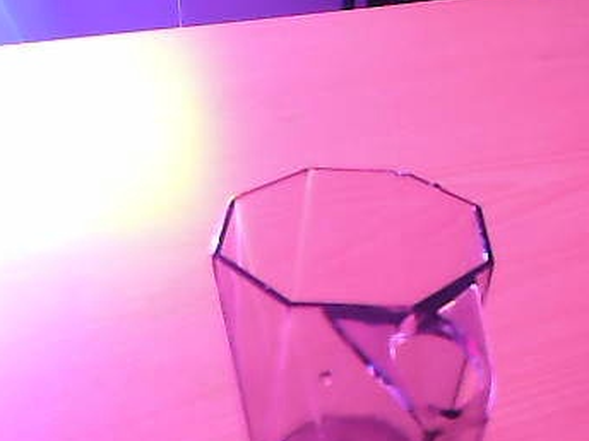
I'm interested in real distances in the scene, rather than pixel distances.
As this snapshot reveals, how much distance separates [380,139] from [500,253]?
14.9cm

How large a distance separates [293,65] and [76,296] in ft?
1.080

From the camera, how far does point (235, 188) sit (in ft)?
1.509

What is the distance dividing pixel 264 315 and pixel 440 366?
0.156 feet

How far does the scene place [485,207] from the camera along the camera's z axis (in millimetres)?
439

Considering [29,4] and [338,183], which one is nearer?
[338,183]

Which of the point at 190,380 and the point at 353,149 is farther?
the point at 353,149

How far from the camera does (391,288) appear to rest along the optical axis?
261 mm

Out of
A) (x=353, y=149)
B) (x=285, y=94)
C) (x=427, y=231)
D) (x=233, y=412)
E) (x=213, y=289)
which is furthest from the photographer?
(x=285, y=94)

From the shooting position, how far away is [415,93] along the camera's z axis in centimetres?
58.9

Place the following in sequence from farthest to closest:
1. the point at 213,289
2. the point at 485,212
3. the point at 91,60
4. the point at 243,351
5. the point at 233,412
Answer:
the point at 91,60, the point at 485,212, the point at 213,289, the point at 233,412, the point at 243,351

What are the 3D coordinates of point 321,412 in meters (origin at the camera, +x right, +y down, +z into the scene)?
(0.007, 0.053, 0.210)

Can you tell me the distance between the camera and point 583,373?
318 millimetres

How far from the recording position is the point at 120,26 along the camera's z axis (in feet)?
5.980

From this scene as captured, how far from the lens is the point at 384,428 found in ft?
0.685

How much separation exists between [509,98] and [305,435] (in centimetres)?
42.6

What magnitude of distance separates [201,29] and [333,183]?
1.644ft

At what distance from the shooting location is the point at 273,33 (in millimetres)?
710

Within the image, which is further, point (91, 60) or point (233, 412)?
point (91, 60)

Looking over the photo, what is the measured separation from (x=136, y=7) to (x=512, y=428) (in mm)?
1681

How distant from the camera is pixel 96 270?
0.389 metres

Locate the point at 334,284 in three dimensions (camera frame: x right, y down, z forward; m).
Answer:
(0.014, 0.022, 0.270)

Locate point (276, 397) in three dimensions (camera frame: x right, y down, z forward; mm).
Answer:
(-5, 49, 214)
